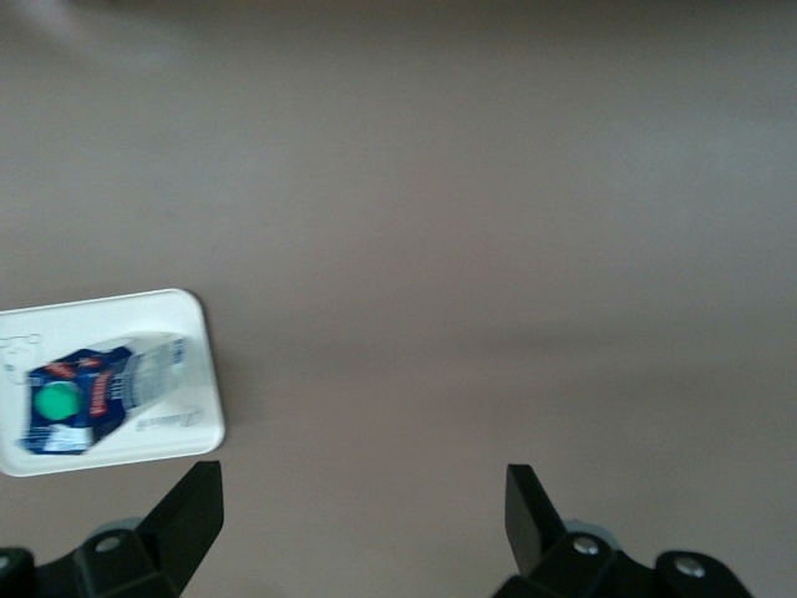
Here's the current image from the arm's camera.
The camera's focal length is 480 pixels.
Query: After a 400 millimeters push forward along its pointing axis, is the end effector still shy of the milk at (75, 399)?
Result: No.
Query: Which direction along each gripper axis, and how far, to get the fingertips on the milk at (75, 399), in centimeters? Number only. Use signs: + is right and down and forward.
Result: (-28.3, 6.1, 26.8)
